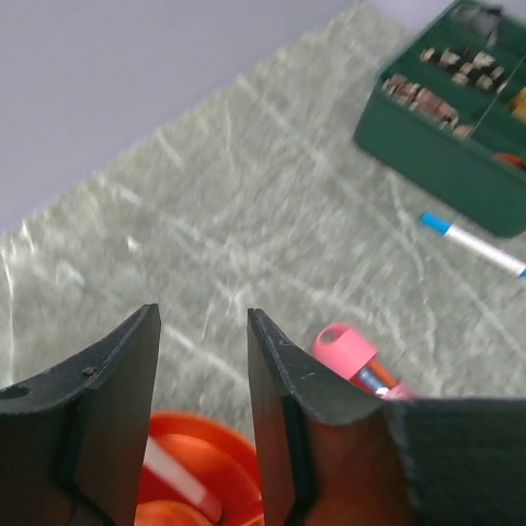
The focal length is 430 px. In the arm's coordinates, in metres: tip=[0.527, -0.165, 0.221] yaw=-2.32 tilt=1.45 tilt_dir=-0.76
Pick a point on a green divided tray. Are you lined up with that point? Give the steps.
Green divided tray: at (502, 197)
Where the gripper would land if it went straight down: (178, 436)
Error right in the image ≈ 0.317 m
Error up in the image ≈ 0.236 m
Image right, in the arm's axes = (cos(yaw), sin(yaw)) = (cos(-2.32), sin(-2.32)) = (-0.681, -0.732)
Image up, in the arm's axes = (-sin(yaw), cos(yaw)) = (0.732, -0.681)
Move = error right * image right + error up * image up = 0.317 * (-0.681, -0.732) + 0.236 * (0.732, -0.681) = (-0.043, -0.393) m
New position = tip + move = (0.527, -0.165) + (-0.043, -0.393) = (0.484, -0.558) m
Length of the move = sqrt((-0.043)^2 + (-0.393)^2) = 0.395 m
Lined up (within 0.02 m)? 0.395 >= 0.02, so no
